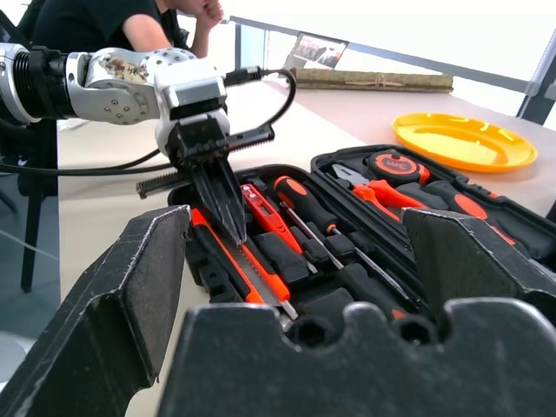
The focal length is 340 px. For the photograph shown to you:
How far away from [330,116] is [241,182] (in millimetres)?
307

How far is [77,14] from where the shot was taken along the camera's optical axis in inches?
29.42

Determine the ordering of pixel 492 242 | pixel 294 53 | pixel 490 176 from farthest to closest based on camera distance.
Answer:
pixel 294 53 → pixel 490 176 → pixel 492 242

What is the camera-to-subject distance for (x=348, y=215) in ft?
0.96

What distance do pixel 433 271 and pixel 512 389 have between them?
0.05 m

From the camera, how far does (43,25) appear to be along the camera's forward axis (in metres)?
0.76

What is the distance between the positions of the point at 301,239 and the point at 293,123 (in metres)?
0.32

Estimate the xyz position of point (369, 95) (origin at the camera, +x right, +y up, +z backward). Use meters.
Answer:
(0.192, 0.224, -0.712)

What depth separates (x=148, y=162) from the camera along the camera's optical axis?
0.40 m

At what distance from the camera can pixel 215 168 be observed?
0.914 ft

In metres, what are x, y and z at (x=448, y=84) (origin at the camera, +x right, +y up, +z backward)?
(0.393, 0.273, -0.783)

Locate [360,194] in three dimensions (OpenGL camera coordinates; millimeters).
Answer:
(78, 9, -318)

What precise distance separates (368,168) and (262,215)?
14.9cm

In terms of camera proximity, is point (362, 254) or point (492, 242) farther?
point (362, 254)

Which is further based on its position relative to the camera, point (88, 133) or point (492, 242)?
point (88, 133)

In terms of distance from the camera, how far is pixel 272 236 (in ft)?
0.87

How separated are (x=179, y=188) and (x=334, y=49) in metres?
0.88

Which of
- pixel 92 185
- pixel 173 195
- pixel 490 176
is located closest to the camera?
pixel 173 195

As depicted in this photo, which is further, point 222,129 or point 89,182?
point 89,182

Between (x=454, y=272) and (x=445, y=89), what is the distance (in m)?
0.83

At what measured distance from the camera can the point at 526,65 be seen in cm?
82.5

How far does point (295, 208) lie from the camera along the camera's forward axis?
31.0 cm

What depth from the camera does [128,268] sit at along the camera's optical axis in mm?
63
